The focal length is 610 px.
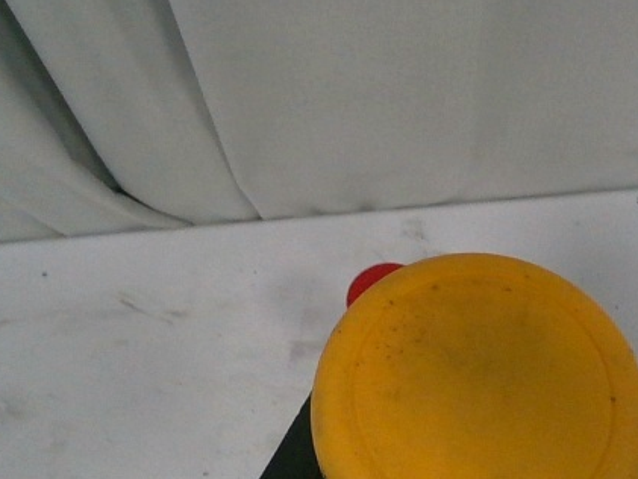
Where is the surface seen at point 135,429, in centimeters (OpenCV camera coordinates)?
(-10.1, 10.5, 34.0)

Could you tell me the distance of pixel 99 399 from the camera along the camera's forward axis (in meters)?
0.36

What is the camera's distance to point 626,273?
339 millimetres

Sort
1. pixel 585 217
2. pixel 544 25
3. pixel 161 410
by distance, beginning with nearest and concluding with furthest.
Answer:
pixel 544 25 → pixel 161 410 → pixel 585 217

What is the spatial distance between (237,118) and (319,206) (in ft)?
0.34

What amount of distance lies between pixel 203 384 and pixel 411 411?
30.1 centimetres

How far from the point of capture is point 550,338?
0.07m

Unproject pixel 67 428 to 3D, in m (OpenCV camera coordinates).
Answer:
(-0.141, 0.106, 0.349)

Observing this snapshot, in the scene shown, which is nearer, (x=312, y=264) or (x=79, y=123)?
(x=79, y=123)

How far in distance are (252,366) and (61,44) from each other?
19.0 cm

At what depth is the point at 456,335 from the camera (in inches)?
2.69

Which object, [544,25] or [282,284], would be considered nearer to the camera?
[544,25]

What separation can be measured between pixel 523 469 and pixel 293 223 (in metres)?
0.35

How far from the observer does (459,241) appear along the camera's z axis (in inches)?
14.66

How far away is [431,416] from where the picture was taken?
0.212ft

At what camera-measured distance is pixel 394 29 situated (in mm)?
259

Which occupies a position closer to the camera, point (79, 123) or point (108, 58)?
point (108, 58)

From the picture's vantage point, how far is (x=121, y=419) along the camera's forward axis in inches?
13.62

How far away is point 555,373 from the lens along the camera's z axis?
0.214 ft

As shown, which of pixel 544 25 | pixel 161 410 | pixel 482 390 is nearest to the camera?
pixel 482 390

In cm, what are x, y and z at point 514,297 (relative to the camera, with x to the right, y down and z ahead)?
(2.3, 0.7, 7.0)

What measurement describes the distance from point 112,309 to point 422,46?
25.3 centimetres

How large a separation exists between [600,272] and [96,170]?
296 millimetres
